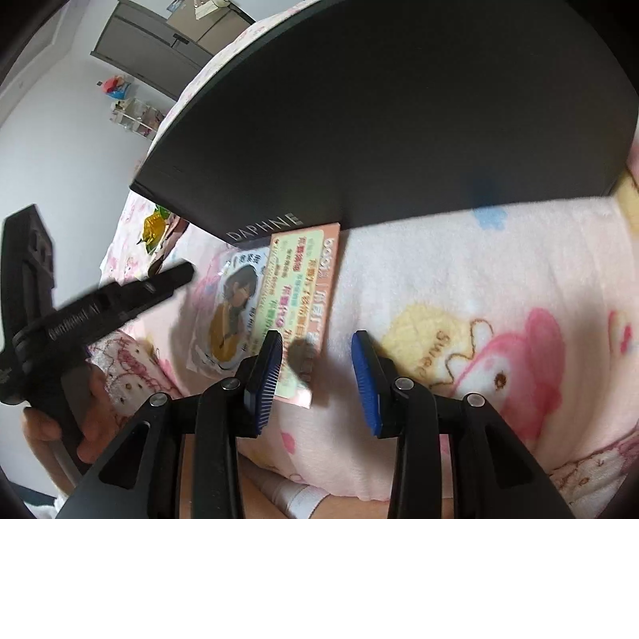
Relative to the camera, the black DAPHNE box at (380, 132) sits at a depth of 7.6 cm.
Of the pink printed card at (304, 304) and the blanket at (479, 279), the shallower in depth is the blanket.
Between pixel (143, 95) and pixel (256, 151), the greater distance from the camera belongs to pixel (143, 95).
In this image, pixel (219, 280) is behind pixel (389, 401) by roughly 11.6 cm.
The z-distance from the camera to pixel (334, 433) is 10.3 cm.
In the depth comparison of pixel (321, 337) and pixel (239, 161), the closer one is pixel (239, 161).
